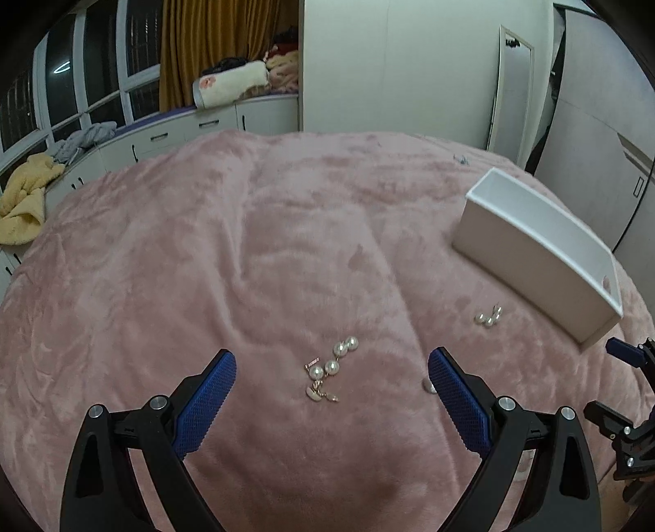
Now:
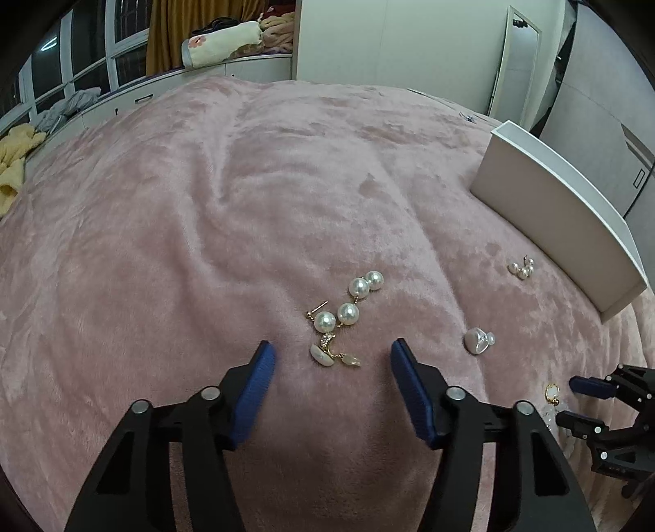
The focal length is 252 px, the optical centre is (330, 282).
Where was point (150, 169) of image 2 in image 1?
[184, 249]
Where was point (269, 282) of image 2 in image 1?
[280, 345]
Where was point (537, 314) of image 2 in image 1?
[499, 357]
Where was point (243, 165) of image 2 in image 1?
[258, 242]
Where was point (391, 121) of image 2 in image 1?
[385, 178]
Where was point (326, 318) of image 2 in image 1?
[316, 370]
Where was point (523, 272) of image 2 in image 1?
[488, 321]
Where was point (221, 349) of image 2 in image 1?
[250, 389]
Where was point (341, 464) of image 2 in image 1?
[323, 462]
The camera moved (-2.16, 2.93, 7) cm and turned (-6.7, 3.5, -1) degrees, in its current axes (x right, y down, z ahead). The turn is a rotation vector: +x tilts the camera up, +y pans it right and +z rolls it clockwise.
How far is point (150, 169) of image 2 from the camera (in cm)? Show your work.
Match in image 1: (184, 249)
Lens distortion: too large to triangulate
Depth by eye ~ 16.0 cm
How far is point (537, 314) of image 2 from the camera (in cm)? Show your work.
Match in image 1: (499, 357)
Lens distortion: too large to triangulate
Depth by eye ~ 17.5 cm
